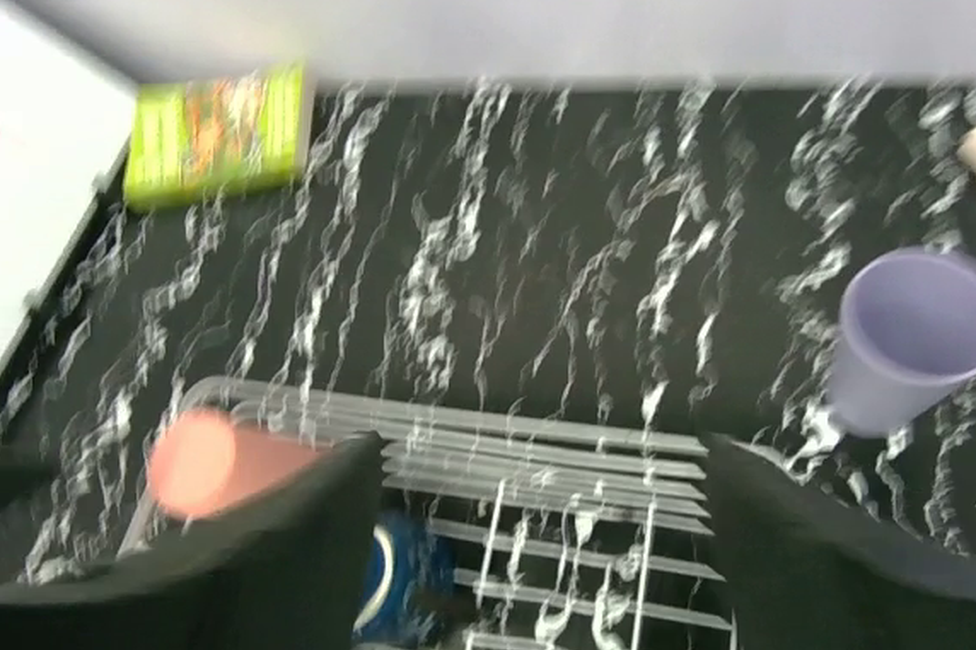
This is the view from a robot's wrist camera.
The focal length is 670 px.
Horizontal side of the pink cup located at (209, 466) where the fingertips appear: right
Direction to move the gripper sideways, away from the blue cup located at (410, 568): right.
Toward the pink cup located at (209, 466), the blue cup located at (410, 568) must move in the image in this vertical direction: up.
